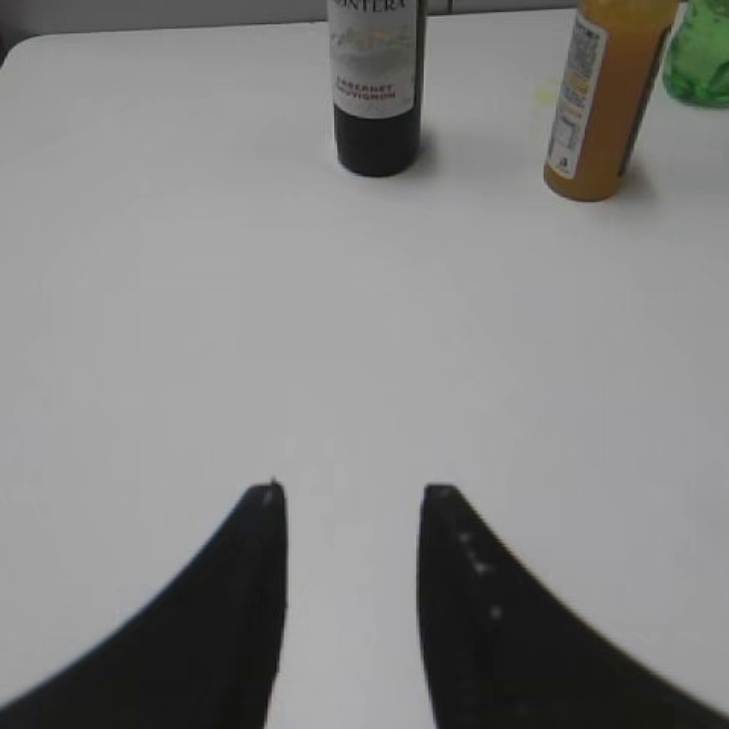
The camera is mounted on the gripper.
Pick the item nearer the photo's left edge: the juice bottle at (618, 34) or the dark wine bottle at (375, 34)?
A: the dark wine bottle
B: the juice bottle
A
Loading items starting from the right side of the image, is the juice bottle at (618, 34) loaded before or after the dark wine bottle at (375, 34)?
A: before
B: after
A
